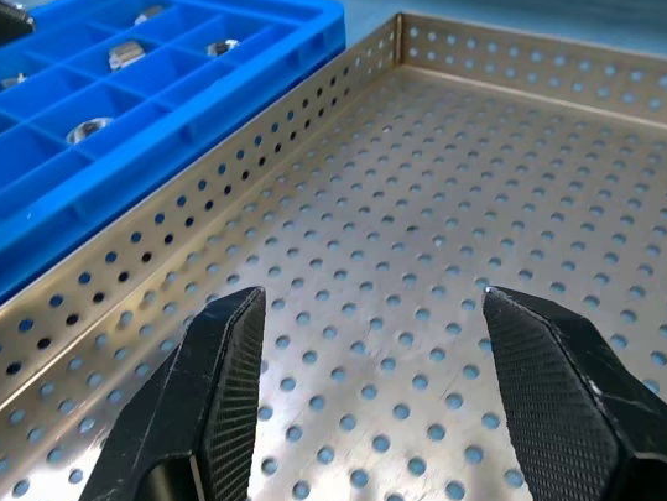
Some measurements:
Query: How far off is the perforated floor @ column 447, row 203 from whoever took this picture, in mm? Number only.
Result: 267
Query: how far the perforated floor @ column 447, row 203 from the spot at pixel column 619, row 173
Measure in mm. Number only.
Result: 99
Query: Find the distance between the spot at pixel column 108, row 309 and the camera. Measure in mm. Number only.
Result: 231
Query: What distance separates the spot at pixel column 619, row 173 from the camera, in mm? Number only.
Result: 274
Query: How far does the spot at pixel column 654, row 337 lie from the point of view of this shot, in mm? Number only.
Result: 203
